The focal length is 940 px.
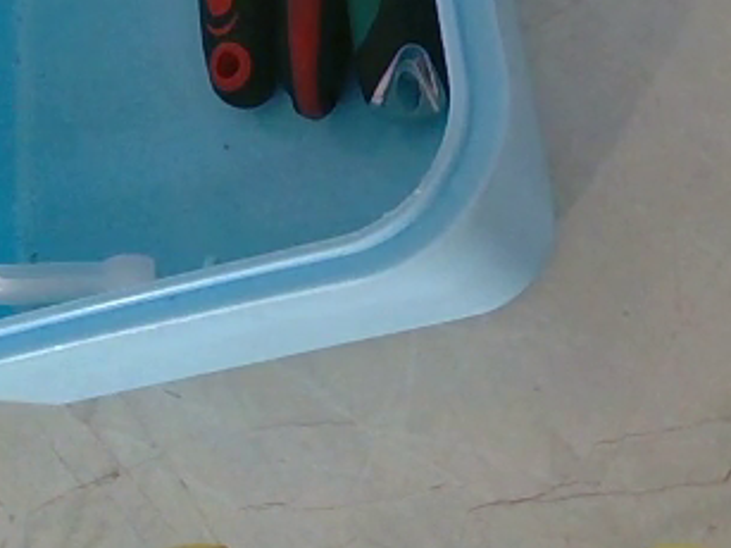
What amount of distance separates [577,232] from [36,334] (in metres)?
0.104

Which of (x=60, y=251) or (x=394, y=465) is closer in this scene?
(x=394, y=465)

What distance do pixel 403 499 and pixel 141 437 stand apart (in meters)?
0.067

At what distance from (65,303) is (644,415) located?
106 millimetres

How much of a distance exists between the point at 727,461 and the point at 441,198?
3.29 inches

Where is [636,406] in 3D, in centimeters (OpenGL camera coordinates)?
(5.2, -2.5, -17.8)

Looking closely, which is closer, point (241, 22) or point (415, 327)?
point (415, 327)

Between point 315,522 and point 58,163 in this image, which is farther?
point 58,163

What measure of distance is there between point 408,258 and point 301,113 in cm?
9.0

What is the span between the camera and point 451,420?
0.192m

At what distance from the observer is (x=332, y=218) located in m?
0.212

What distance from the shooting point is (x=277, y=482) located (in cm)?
20.6

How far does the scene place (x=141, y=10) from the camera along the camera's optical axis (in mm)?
249

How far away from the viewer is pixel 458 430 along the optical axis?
191 millimetres

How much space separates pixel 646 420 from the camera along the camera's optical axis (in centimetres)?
17.6

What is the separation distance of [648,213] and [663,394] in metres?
0.036

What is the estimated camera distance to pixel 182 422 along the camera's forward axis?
219 mm

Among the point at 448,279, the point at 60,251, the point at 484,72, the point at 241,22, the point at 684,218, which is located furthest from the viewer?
the point at 60,251

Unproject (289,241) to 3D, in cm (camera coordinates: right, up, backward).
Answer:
(-1.7, 0.7, -21.5)

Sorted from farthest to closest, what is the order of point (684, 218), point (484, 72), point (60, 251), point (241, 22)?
point (60, 251), point (241, 22), point (684, 218), point (484, 72)

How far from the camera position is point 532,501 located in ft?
0.597

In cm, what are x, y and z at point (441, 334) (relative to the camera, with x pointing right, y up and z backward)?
(1.6, -1.3, -19.8)

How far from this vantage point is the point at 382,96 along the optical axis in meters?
0.198
